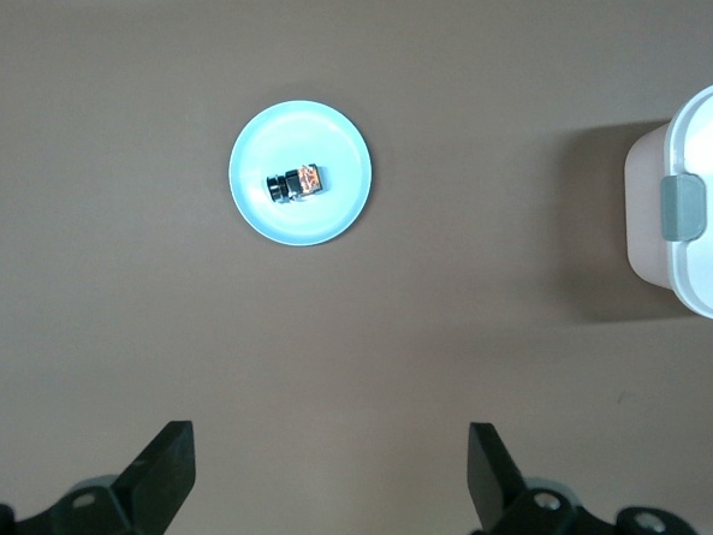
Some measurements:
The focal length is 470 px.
Q1. Find the depth of the surface at 63,504. A rough figure will do.
A1. around 4 in

Q2. what is distance of the surface at 373,259 to the camera
A rough figure will do.
A2. around 25 in

Q3. Find the depth of the surface at 309,33. A rough figure will do.
A3. around 24 in

